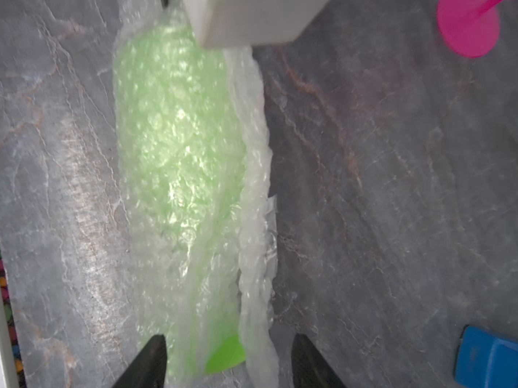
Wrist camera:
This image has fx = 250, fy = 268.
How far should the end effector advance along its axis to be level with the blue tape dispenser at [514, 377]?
6.0 cm.

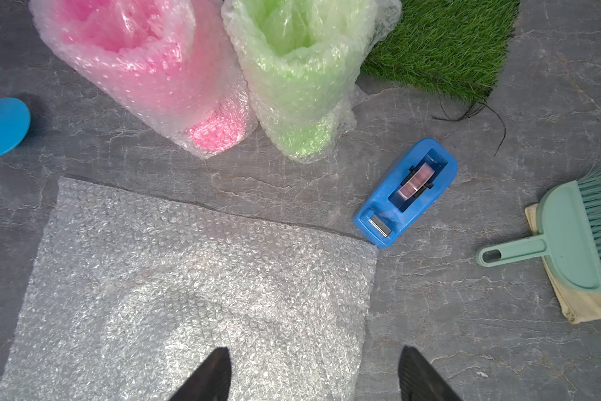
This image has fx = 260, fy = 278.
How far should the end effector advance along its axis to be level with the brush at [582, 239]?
19.7 cm.

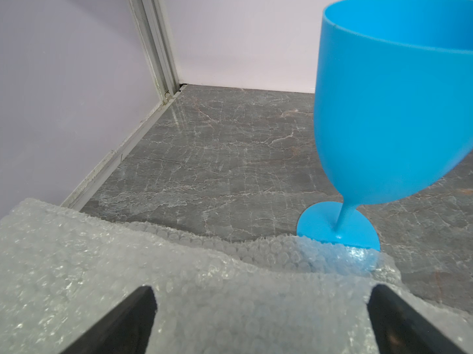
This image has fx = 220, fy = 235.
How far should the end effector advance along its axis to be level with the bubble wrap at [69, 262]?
6.8 cm.

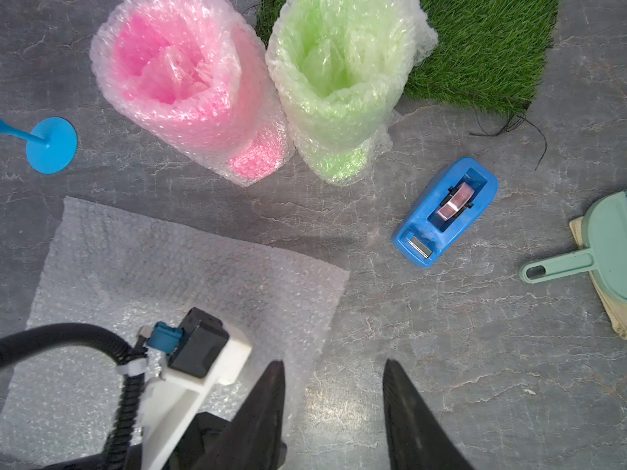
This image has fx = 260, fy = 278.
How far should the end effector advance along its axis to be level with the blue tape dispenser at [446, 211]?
19.2 cm.

